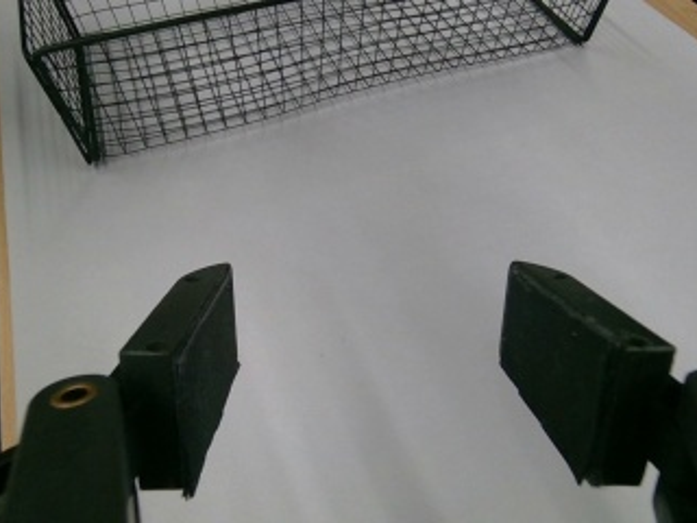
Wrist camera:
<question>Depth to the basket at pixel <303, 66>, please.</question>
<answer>Somewhere near 13.7in.</answer>
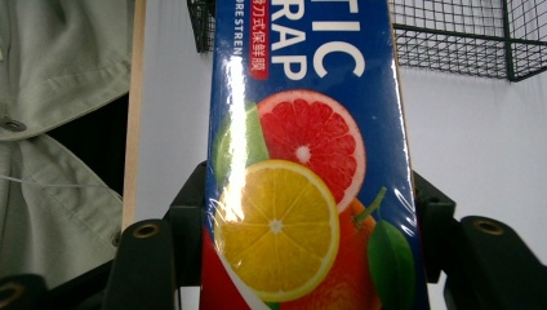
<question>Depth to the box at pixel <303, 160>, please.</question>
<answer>Somewhere near 2.9in.</answer>
